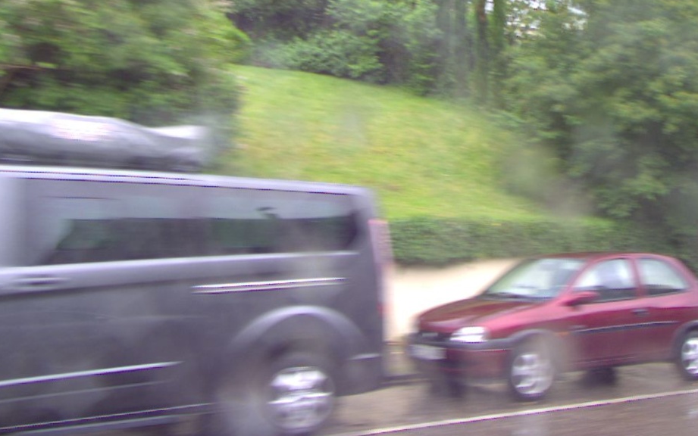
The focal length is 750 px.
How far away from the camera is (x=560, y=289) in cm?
883

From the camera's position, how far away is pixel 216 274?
5.38 metres

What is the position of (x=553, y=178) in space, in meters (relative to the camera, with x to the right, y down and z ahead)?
(3.83, -0.72, 13.84)

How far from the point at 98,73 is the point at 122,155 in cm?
448

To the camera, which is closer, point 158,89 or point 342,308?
point 342,308

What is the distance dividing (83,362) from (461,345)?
368cm

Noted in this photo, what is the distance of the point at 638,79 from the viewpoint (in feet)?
39.6

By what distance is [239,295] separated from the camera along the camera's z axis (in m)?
5.55

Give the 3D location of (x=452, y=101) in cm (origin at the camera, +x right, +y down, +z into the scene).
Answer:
(280, -303, 2020)

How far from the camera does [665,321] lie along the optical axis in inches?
316

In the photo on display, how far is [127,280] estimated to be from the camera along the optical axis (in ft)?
16.6

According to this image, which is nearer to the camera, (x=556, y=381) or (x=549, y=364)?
(x=549, y=364)

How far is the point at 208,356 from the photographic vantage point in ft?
17.5

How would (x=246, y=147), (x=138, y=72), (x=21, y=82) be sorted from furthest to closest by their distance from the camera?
(x=246, y=147)
(x=21, y=82)
(x=138, y=72)

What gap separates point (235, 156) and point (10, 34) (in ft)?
13.4

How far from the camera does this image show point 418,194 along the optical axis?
12.7 metres

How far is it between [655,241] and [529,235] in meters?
2.85

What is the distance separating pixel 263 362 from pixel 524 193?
979 centimetres

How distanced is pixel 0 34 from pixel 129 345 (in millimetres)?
5564

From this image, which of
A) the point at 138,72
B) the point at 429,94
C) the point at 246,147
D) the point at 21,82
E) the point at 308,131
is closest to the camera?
the point at 138,72

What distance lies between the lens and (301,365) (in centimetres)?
568

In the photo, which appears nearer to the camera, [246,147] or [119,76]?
[119,76]

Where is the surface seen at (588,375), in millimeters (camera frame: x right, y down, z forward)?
(2810, 1785, 8634)
